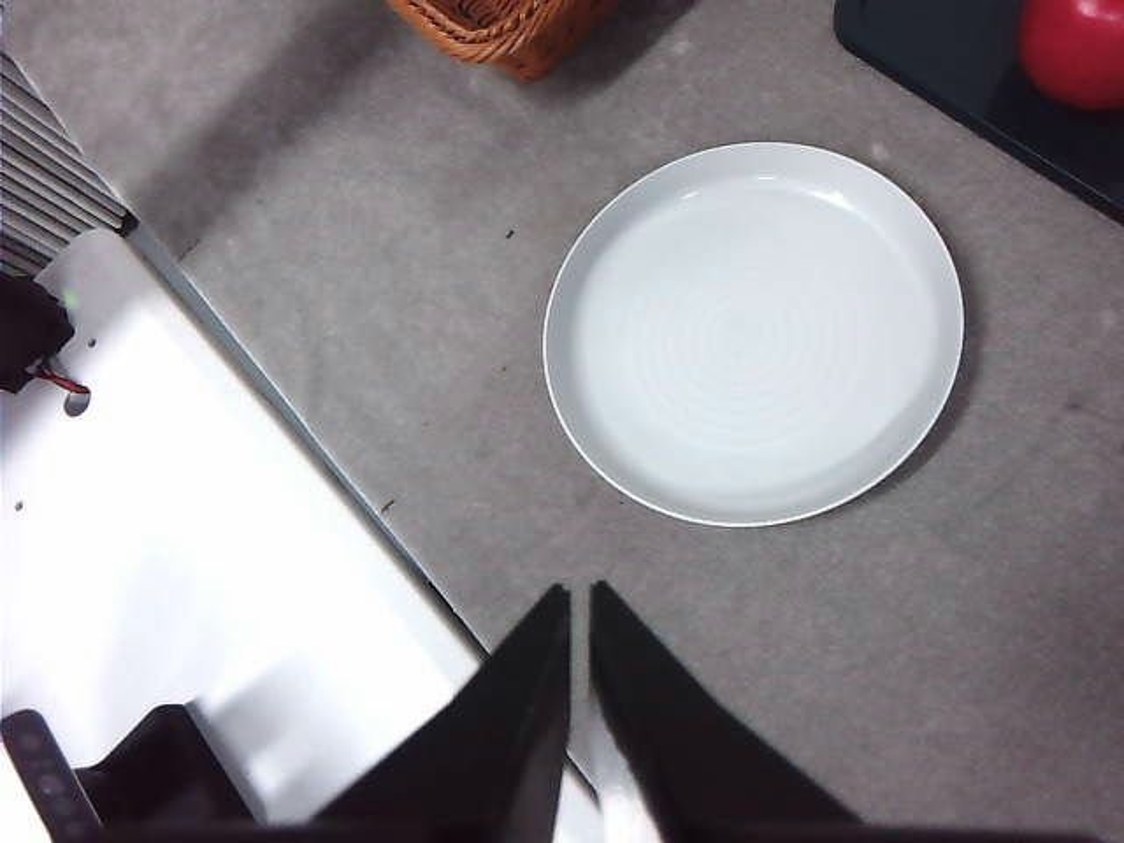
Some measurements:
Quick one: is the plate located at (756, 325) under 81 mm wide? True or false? False
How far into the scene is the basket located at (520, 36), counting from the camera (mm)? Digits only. 391
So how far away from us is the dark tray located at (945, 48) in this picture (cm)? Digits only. 38.3
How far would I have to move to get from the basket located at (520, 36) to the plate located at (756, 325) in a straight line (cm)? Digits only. 18.4
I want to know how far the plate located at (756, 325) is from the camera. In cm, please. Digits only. 37.3
